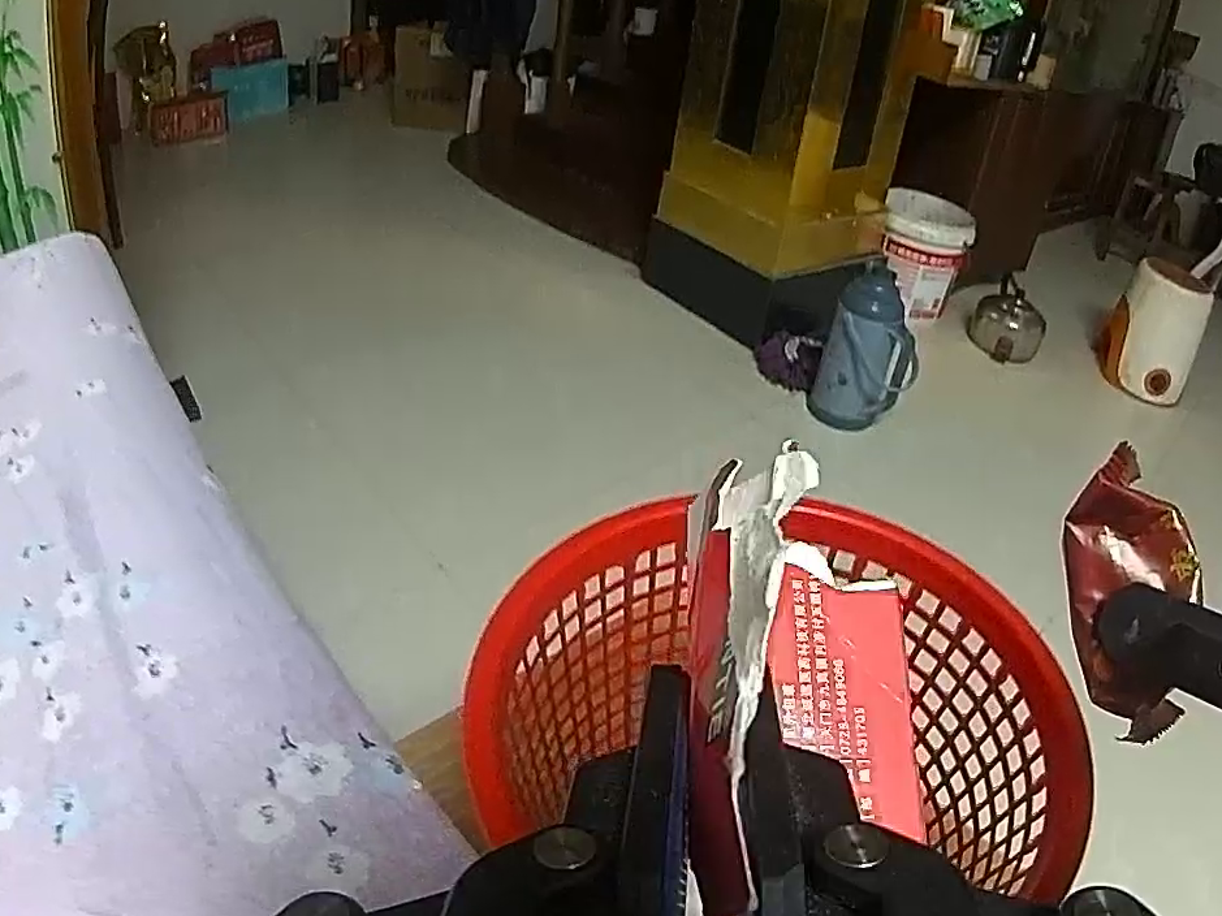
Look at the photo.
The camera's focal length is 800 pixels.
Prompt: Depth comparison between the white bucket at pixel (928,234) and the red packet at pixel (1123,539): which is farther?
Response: The white bucket.

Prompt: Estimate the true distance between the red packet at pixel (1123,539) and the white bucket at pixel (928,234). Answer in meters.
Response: 2.143 meters.

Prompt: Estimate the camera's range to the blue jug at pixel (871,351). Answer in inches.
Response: 66.5 inches.

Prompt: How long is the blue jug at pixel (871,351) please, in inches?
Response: 14.0 inches.

